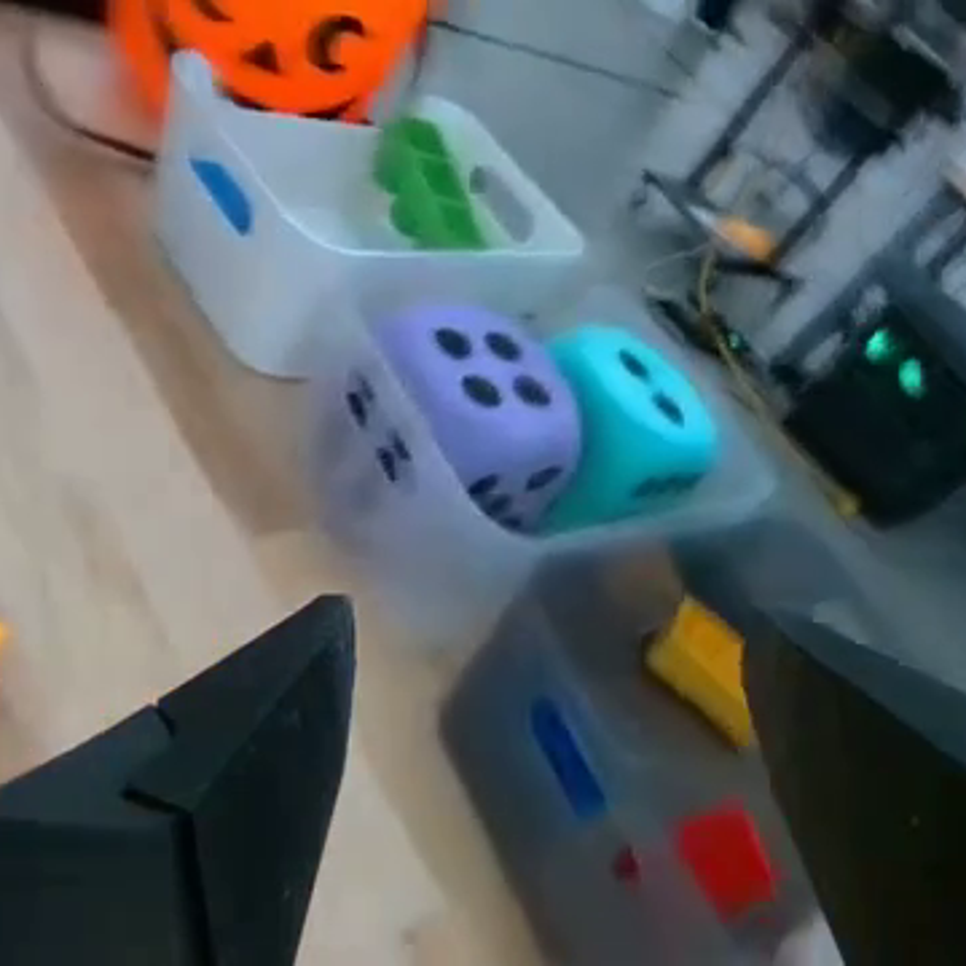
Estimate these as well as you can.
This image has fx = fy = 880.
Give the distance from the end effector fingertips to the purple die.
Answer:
23.3 cm
